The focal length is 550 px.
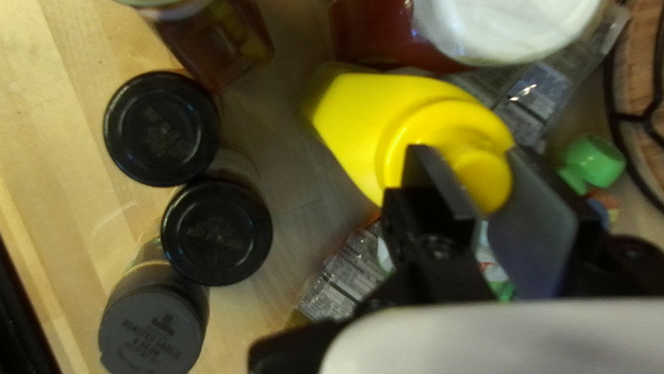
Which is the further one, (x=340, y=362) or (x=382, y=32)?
(x=382, y=32)

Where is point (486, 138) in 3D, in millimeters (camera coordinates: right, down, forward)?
(45, -14, 172)

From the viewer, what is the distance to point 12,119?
0.29m

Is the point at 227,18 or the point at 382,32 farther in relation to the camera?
the point at 382,32

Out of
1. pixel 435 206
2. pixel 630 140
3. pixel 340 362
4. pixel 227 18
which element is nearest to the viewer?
pixel 340 362

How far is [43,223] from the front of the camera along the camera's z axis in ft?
0.99

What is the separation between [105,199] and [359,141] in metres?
0.18

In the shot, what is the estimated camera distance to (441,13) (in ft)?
0.57

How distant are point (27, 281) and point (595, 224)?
29.6 cm

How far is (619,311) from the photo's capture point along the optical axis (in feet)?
0.32

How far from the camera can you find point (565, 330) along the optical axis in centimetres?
9.2

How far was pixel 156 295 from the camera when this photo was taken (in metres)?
0.21

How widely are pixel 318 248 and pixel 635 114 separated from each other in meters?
0.19

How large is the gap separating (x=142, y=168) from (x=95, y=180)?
117mm

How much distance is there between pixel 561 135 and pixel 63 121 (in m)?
0.28

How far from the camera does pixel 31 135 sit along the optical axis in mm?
290

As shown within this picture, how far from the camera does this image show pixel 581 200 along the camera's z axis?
14.3 cm

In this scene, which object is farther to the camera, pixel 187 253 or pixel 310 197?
pixel 310 197

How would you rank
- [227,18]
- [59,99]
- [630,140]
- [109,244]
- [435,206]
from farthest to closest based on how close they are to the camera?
1. [630,140]
2. [109,244]
3. [59,99]
4. [227,18]
5. [435,206]

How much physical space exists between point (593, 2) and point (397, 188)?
0.268ft

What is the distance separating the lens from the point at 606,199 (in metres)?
0.35

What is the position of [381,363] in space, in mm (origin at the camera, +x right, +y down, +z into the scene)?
(7, 26, 85)

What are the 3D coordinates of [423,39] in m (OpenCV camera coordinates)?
(0.030, -0.049, 0.189)
